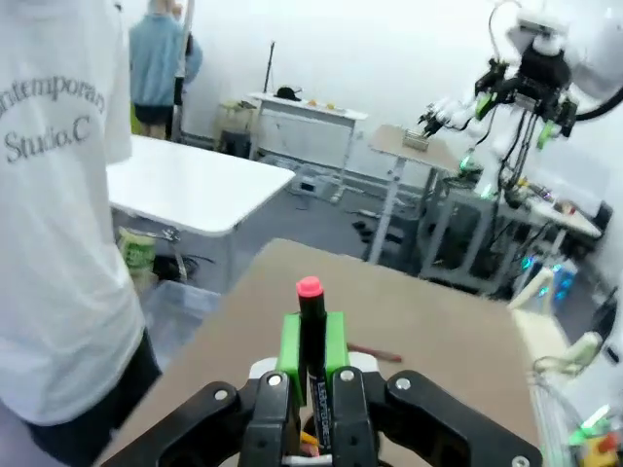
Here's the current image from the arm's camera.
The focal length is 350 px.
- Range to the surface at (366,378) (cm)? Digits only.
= 11.0
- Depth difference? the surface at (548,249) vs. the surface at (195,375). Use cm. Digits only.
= 163.5
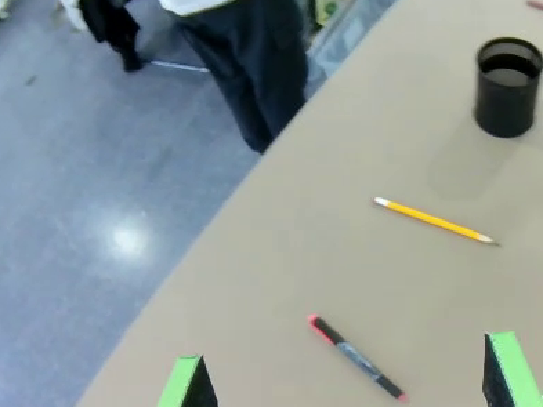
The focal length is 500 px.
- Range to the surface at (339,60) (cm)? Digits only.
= 187.7
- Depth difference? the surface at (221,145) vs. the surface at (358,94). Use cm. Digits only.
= 130.3
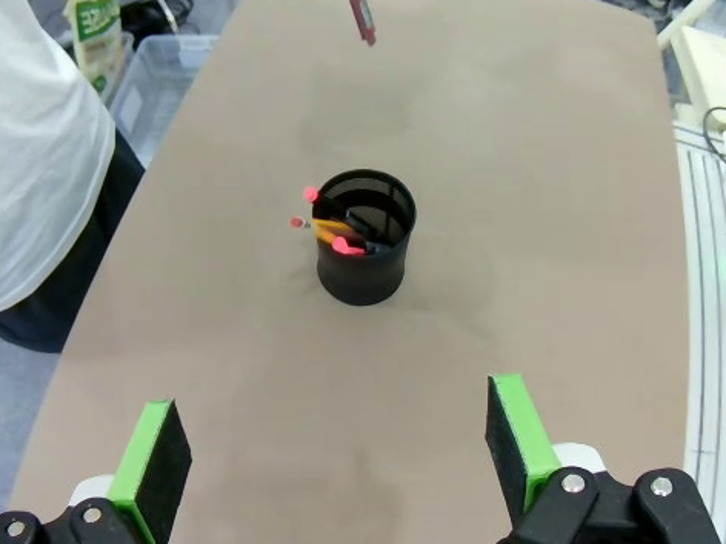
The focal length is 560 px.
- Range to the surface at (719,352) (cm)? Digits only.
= 64.0
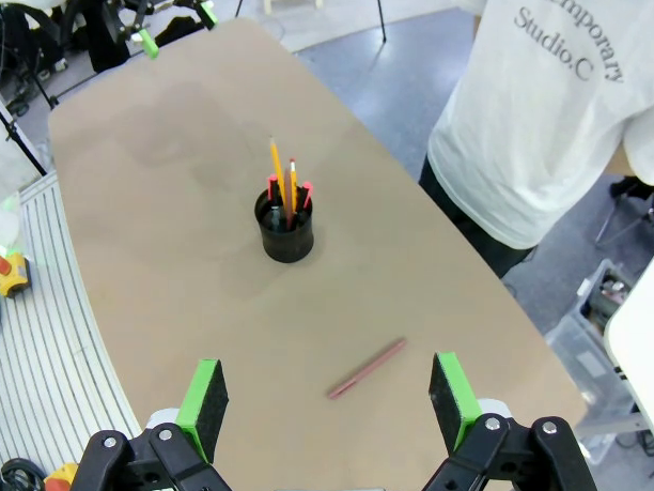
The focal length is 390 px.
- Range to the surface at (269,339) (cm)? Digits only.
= 55.3
